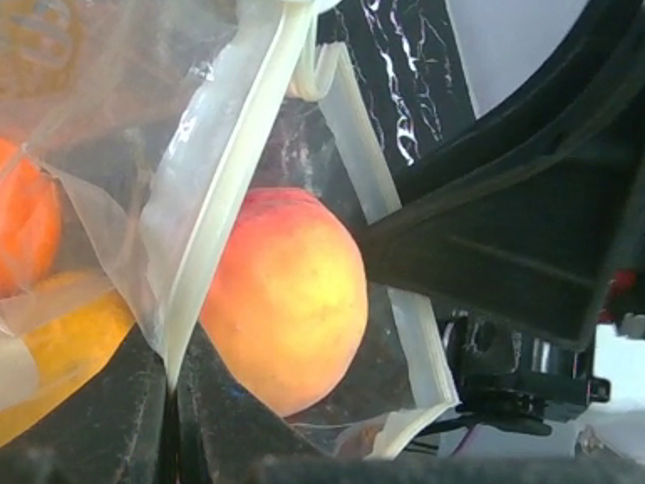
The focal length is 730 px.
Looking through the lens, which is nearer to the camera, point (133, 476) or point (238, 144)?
point (133, 476)

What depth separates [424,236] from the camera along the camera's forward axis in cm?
24.3

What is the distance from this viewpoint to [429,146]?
25.32 inches

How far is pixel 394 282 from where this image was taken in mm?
250

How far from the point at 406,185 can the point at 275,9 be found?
16.7 cm

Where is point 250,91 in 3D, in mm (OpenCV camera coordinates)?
(-12, -24, 114)

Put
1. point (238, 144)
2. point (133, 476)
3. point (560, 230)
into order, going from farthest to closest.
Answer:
point (560, 230) > point (238, 144) > point (133, 476)

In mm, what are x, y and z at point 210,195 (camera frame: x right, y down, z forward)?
(-18, -7, 115)

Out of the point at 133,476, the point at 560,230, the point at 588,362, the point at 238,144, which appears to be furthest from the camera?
the point at 588,362

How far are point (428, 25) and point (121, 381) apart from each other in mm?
609

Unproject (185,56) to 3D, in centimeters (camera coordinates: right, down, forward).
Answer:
(-2.3, -3.2, 12.1)

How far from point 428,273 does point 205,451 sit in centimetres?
17.6

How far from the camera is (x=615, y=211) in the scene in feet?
0.730

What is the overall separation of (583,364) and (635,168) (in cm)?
25.9

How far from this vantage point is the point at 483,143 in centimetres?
26.5

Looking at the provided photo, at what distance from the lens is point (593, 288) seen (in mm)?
235

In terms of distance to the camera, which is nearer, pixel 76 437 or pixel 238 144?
pixel 76 437

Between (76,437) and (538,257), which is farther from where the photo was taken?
(538,257)

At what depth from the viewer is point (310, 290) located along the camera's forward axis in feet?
0.668

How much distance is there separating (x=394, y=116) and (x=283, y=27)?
0.503 metres

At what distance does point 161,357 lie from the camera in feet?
0.395

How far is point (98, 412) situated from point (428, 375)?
19.1 centimetres

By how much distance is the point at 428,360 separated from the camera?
0.267m
